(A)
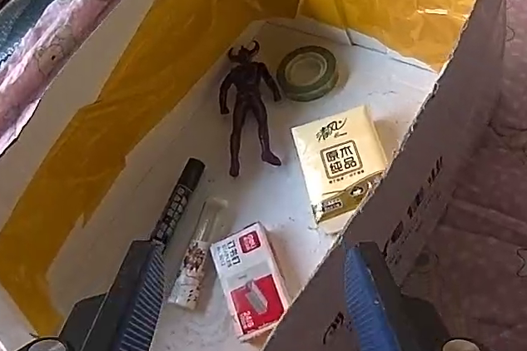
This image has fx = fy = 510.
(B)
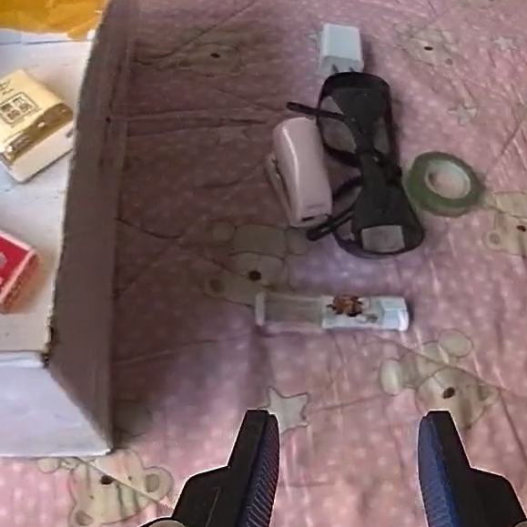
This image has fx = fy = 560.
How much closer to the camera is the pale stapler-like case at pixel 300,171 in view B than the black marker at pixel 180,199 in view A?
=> 2.3 in
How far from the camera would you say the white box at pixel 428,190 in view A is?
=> 9.4 in
